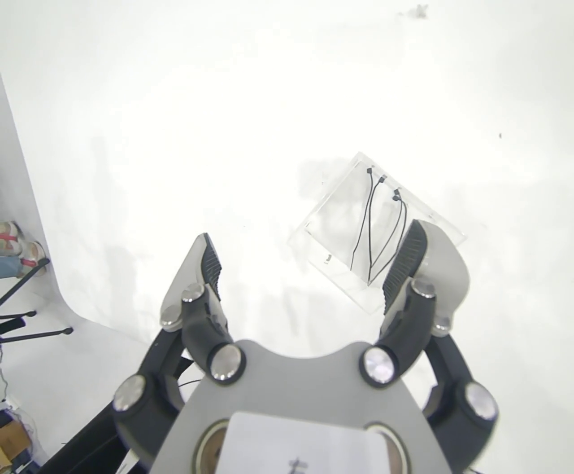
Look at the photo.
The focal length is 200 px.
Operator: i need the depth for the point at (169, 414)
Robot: Its depth is about 60 mm.
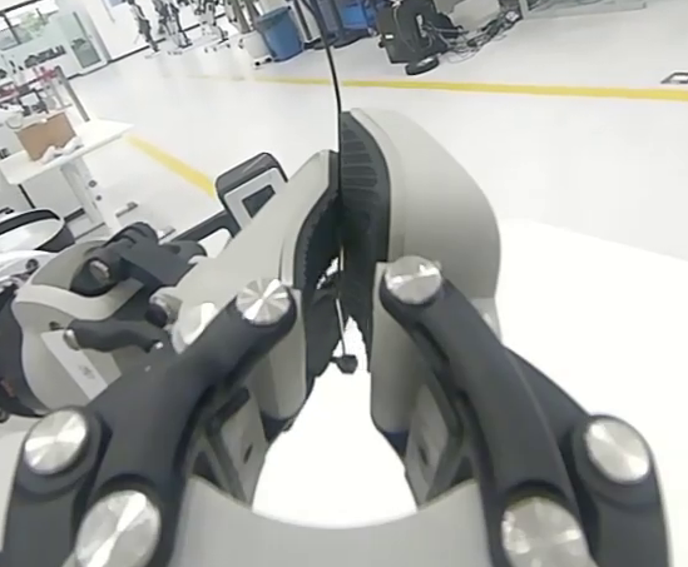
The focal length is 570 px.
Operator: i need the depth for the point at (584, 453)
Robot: Its depth is about 77 mm.
